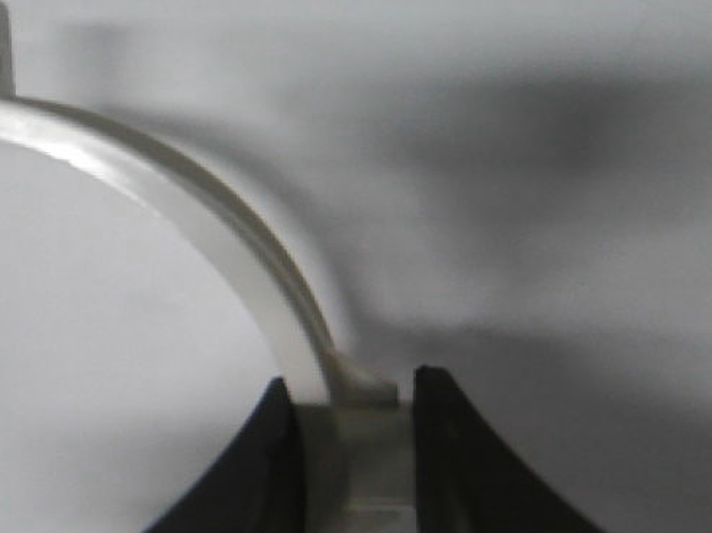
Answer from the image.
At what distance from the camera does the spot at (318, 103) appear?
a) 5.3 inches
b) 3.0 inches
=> a) 5.3 inches
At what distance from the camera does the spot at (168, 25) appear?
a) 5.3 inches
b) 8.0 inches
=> a) 5.3 inches
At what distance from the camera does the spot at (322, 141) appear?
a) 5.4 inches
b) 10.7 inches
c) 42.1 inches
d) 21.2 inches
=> a) 5.4 inches
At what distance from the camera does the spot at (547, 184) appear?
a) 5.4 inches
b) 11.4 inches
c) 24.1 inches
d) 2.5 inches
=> a) 5.4 inches
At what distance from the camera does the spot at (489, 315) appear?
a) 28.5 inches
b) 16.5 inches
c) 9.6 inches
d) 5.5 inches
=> d) 5.5 inches
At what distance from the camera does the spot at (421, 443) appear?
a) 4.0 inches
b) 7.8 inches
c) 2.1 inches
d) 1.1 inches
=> a) 4.0 inches
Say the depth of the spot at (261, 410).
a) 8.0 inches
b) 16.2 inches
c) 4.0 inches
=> c) 4.0 inches
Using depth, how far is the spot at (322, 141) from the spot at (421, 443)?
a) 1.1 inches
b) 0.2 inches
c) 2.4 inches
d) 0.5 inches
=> c) 2.4 inches
